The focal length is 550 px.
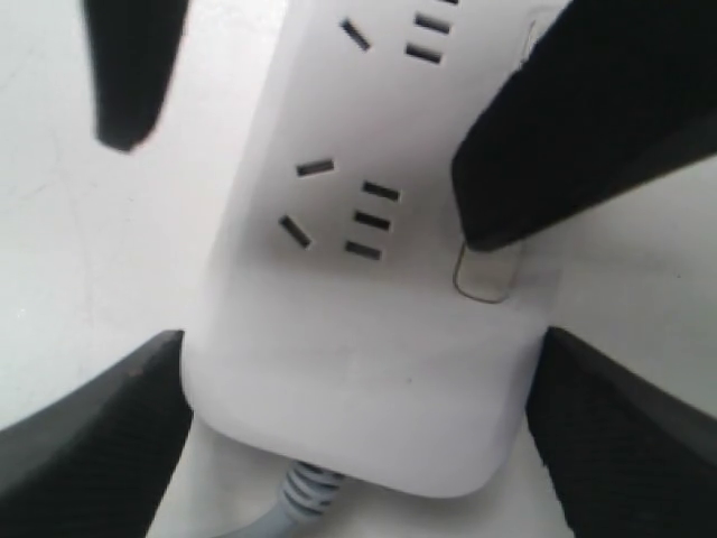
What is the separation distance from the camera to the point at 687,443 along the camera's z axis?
0.238ft

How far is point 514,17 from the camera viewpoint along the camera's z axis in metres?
0.110

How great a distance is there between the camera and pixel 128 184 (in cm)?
13.9

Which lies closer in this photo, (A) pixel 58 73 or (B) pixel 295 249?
(B) pixel 295 249

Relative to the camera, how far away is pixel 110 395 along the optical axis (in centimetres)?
8.8

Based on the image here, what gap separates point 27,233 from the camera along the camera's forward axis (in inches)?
5.42

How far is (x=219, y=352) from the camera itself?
0.345ft

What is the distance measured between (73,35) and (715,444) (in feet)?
0.513

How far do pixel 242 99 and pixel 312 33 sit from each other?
38 mm

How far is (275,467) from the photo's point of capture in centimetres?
13.7

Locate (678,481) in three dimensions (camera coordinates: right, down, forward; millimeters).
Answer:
(41, 30, 71)

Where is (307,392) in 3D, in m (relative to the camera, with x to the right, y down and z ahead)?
(-0.009, 0.028, 0.106)

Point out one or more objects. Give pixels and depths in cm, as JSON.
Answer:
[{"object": "rounded-square white switch", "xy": [484, 275], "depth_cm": 10.9}]

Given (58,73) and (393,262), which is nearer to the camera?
(393,262)

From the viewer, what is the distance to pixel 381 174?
10.8 cm

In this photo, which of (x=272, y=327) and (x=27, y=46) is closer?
(x=272, y=327)

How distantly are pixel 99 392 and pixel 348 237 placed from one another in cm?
5.0

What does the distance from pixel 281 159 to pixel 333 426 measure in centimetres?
5.3
